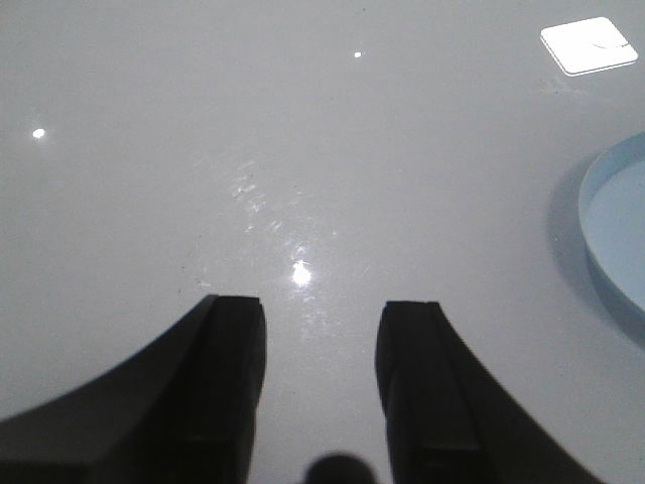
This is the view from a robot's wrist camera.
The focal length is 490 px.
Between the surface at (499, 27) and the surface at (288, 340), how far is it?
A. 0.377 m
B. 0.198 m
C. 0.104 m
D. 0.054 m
A
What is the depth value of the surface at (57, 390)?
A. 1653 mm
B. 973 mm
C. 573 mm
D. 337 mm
D
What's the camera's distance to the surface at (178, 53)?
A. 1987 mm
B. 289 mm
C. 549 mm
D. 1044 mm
C
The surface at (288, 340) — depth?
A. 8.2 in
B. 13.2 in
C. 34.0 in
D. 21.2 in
B
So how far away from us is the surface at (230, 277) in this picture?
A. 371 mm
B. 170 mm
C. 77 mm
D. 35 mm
A
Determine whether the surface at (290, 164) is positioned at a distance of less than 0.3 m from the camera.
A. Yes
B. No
B
